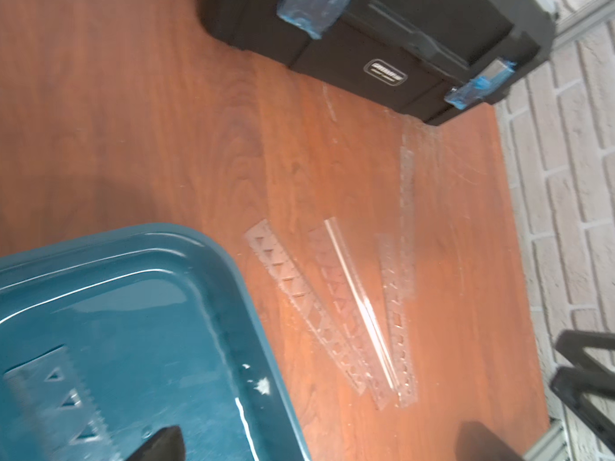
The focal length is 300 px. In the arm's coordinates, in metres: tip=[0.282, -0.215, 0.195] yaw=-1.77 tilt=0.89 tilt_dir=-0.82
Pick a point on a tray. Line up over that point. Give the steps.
Tray: at (70, 346)
Spot straight below the gripper: (193, 375)
Offset right in the picture ≈ -0.079 m
Offset up in the picture ≈ 0.023 m
Picture right, in the arm's axes = (cos(yaw), sin(yaw)) = (cos(-1.77), sin(-1.77)) = (-0.198, -0.980)
Picture up, in the arm's axes = (-sin(yaw), cos(yaw)) = (0.980, -0.198)
Move = offset right × picture right + offset up × picture up = -0.079 × (-0.198, -0.980) + 0.023 × (0.980, -0.198) = (0.038, 0.073) m
Goal = tip + move = (0.282, -0.215) + (0.038, 0.073) = (0.320, -0.142) m
Distance to move = √(0.038² + 0.073²) = 0.082 m
Lined up before moving (within 0.02 m)? 0.082 ≥ 0.02, so no
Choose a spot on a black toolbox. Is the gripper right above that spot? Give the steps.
Black toolbox: at (432, 51)
Spot straight below the gripper: (193, 375)
Offset right in the picture ≈ 0.190 m
Offset up in the picture ≈ 0.306 m
Picture right, in the arm's axes = (cos(yaw), sin(yaw)) = (cos(-1.77), sin(-1.77)) = (-0.198, -0.980)
Picture up, in the arm's axes = (-sin(yaw), cos(yaw)) = (0.980, -0.198)
Move = offset right × picture right + offset up × picture up = 0.190 × (-0.198, -0.980) + 0.306 × (0.980, -0.198) = (0.262, -0.247) m
Goal = tip + move = (0.282, -0.215) + (0.262, -0.247) = (0.544, -0.462) m
Distance to move = √(0.262² + (-0.247)²) = 0.360 m
Lined up (within 0.02 m)? 0.360 ≥ 0.02, so no
